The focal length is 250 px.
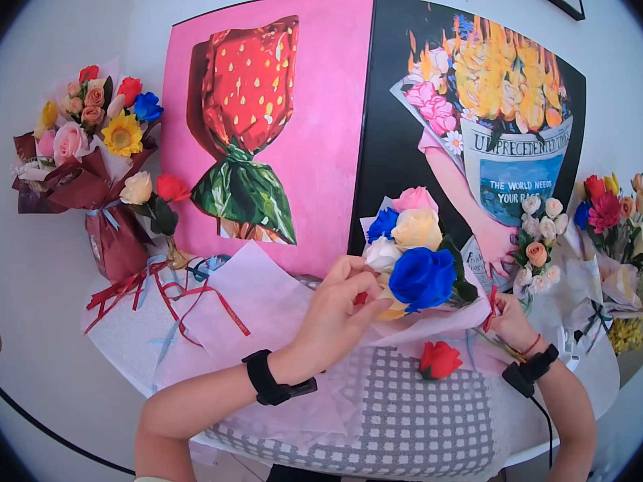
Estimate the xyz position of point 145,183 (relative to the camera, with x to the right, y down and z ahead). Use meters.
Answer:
(-0.320, -0.102, 0.356)

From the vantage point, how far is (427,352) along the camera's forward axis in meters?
0.317

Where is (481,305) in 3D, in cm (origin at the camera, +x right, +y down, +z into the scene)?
(22.5, 9.2, 28.7)

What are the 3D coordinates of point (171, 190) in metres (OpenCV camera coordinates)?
(-0.292, -0.095, 0.408)

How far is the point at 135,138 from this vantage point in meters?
0.318

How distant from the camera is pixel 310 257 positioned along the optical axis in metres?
0.473

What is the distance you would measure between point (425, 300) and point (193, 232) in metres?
0.497

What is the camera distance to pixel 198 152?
16.84 inches

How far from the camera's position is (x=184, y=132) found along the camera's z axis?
41.4cm

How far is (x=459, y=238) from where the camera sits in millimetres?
417

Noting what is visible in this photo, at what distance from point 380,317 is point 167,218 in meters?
0.435

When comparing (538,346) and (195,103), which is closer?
(538,346)

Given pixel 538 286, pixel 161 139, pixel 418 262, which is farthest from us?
pixel 161 139

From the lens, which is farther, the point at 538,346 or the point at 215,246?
the point at 215,246

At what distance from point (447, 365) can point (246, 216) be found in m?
0.432

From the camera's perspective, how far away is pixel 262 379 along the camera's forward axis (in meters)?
0.194

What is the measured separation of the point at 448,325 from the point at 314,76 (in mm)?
406

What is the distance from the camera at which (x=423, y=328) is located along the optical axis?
236 mm

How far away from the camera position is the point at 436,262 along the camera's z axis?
207 mm

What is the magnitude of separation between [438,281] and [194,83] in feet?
1.734

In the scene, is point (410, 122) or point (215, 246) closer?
point (410, 122)

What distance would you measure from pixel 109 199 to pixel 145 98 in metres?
0.213

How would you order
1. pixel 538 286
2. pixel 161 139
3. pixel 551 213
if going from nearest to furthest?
pixel 551 213 → pixel 538 286 → pixel 161 139
